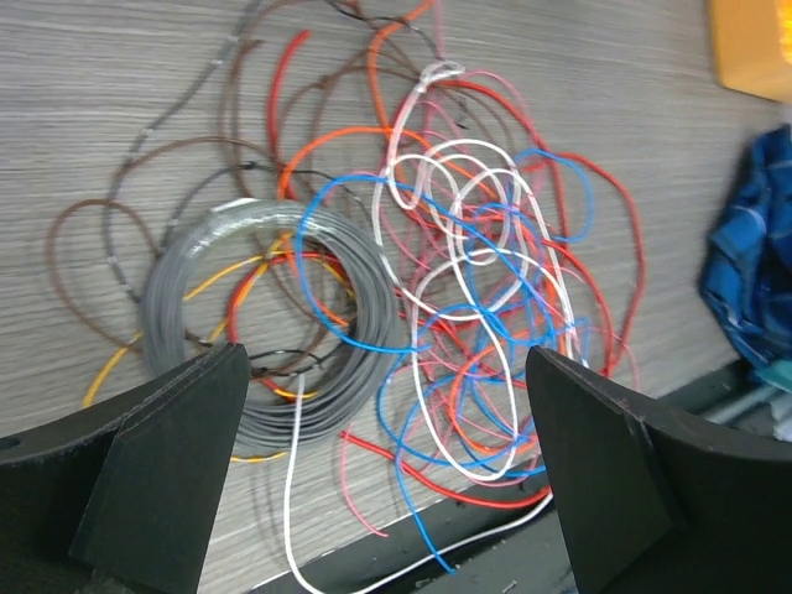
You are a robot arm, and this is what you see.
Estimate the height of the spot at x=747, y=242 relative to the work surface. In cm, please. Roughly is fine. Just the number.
3
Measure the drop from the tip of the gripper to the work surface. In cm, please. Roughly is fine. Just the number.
11
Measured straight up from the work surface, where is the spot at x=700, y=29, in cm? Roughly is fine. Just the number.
0
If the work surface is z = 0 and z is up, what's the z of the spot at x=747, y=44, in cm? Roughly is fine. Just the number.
3
